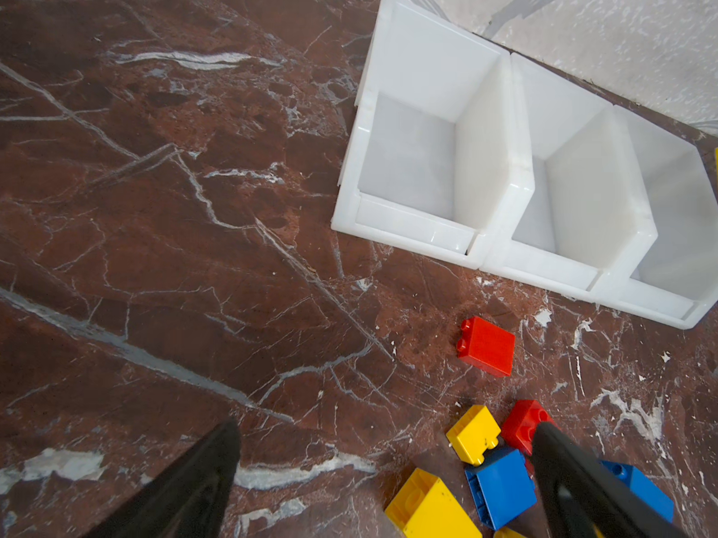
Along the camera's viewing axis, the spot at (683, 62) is 0.449 metres out.
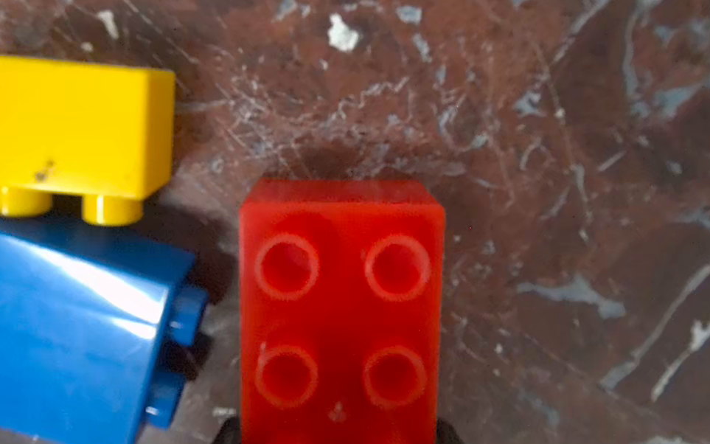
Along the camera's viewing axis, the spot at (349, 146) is 0.094 metres out.
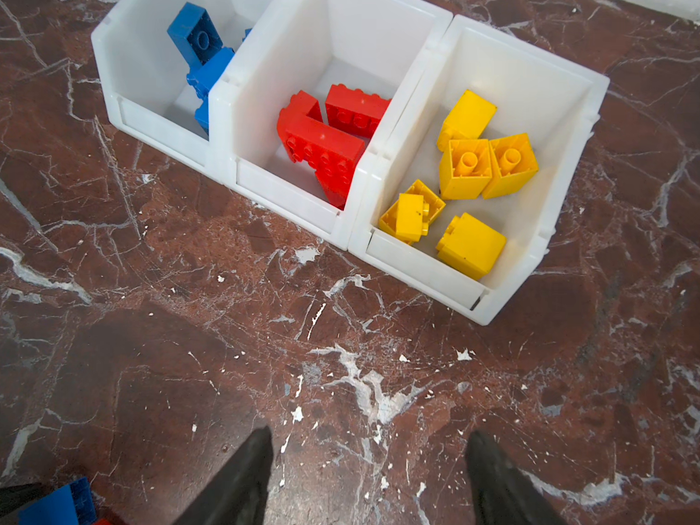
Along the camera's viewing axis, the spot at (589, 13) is 0.319 metres out.
